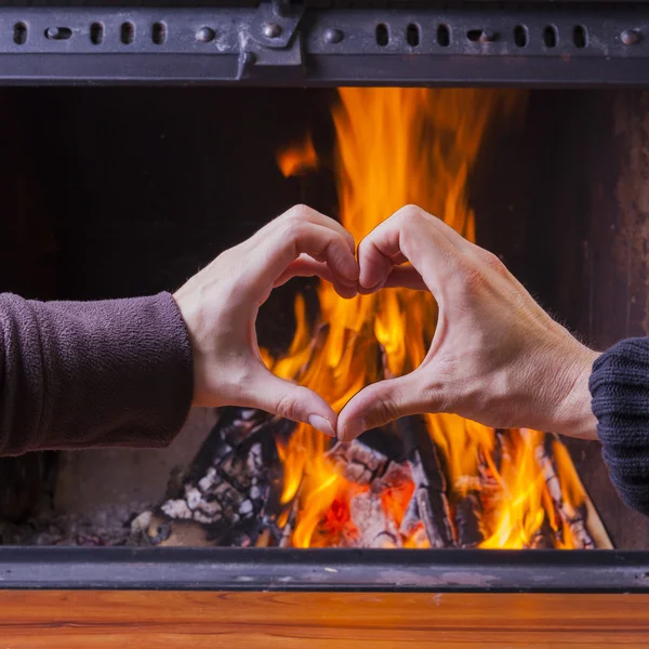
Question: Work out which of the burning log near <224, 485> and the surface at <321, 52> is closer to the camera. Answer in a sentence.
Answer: Of the surface at <321, 52> and the burning log near <224, 485>, the one nearer the lens is the surface at <321, 52>.

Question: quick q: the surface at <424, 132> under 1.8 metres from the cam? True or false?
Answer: true

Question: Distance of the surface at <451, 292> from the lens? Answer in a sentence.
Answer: In camera coordinates, the surface at <451, 292> has a depth of 0.734 metres.

